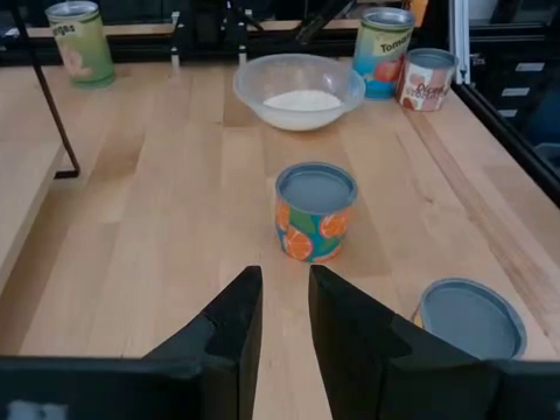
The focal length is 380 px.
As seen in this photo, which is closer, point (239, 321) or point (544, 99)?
point (239, 321)

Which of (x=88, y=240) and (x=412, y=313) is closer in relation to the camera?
(x=412, y=313)

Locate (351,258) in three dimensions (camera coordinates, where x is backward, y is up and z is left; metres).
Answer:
(-0.327, -0.041, -0.060)

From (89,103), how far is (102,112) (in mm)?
36

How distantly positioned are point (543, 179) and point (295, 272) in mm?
296

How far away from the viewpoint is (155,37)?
62.9 centimetres

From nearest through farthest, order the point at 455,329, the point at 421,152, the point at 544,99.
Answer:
the point at 455,329, the point at 421,152, the point at 544,99

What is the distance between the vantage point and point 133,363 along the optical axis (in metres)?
0.034

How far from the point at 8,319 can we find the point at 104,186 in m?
0.157

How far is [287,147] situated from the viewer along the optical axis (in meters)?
0.440

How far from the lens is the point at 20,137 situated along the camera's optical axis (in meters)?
0.435

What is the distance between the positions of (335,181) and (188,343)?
10.53 inches

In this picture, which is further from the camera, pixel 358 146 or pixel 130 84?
pixel 130 84

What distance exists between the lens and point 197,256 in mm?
319

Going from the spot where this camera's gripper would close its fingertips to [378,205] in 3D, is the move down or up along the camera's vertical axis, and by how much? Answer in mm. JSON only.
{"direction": "up", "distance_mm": 24}

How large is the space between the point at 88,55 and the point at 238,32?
0.787 ft

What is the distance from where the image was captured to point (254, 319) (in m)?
0.075

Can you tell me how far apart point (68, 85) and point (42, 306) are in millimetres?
388

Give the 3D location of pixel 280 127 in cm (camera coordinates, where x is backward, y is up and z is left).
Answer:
(-44.8, 9.7, 0.0)

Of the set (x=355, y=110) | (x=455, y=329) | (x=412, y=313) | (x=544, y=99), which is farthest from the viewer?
(x=544, y=99)

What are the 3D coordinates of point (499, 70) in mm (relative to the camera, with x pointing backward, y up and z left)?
(-670, 236, -370)

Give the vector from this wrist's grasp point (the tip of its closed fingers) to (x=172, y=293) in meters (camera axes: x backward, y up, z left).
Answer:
(-0.181, -0.045, 0.086)

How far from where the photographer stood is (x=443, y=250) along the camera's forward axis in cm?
33.9

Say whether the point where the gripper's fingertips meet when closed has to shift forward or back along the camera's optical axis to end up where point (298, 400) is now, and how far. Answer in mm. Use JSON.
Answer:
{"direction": "forward", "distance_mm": 130}

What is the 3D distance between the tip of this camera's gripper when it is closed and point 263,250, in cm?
21.9

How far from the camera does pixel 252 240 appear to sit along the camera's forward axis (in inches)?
13.18

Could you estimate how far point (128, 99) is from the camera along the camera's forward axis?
50.7cm
